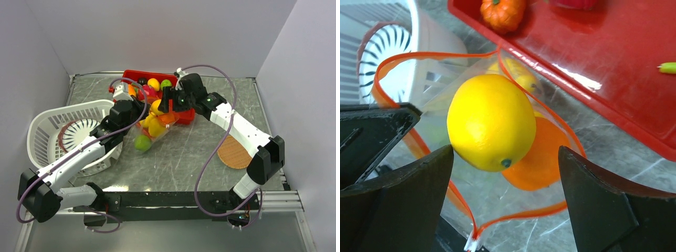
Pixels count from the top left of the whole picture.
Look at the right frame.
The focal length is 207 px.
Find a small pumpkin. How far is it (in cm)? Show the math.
Pixel: (502, 13)
Endpoints: (482, 17), (523, 17)
Size in the image = 523 - 482 = 41 px
Actual size: about 7.2 cm
Depth = focal length * actual size / size in the image = 207 * 7.2 / 41 = 36.4 cm
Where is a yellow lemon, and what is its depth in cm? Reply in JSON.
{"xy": [491, 122], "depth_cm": 13.2}
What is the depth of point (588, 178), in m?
0.089
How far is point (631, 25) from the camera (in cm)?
31.0
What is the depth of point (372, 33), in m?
0.474
